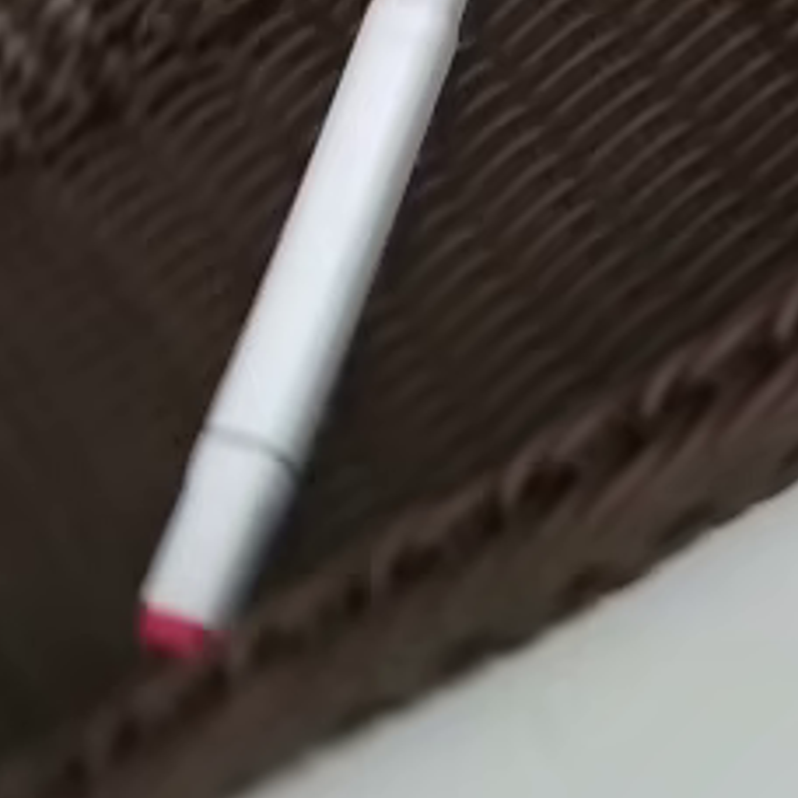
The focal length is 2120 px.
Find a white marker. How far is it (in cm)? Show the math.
Location: (257, 435)
Opposite edges: (280, 243), (371, 279)
Span in the image = sqrt((371 - 280)^2 + (279 - 243)^2) = 98 px
Physical span ≈ 1.7 cm
Depth = focal length * physical span / span in the image = 2120 * 1.7 / 98 = 36.8 cm
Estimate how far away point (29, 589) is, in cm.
37.4
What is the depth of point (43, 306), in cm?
38.8
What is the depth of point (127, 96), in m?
0.396
